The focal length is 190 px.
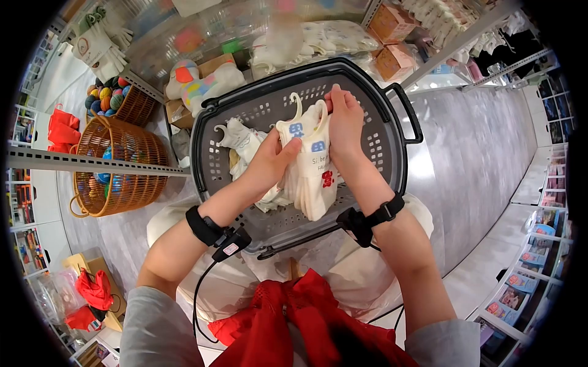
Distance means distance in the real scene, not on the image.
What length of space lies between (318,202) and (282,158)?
0.290 ft

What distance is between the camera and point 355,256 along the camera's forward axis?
1.172 feet

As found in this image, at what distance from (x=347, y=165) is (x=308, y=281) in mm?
282

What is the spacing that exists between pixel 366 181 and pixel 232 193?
0.604 ft

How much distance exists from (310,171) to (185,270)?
23.8 centimetres

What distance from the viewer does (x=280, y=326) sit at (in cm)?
23.5

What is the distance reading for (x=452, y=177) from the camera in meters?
0.82

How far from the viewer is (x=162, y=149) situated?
0.53m

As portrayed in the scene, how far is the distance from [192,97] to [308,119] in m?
0.35

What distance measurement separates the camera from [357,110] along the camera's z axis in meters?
0.25

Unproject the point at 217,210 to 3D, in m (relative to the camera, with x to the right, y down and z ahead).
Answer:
(-0.107, 0.045, 0.244)

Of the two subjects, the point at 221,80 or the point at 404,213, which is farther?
the point at 221,80

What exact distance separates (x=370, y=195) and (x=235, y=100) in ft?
1.13

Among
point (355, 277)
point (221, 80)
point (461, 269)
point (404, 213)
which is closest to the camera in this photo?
point (404, 213)

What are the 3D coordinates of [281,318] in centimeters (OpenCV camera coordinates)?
(-2.3, 24.3, 26.2)

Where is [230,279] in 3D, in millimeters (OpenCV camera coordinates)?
(-131, 206, 329)

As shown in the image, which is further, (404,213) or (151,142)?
(151,142)

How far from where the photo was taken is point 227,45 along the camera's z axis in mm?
537

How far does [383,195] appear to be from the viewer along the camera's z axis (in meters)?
0.24

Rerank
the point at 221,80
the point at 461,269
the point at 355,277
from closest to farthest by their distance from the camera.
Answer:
the point at 355,277 → the point at 221,80 → the point at 461,269

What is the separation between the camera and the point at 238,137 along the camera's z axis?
0.50m

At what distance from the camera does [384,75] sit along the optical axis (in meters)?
0.67

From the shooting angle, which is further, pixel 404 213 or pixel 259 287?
pixel 259 287
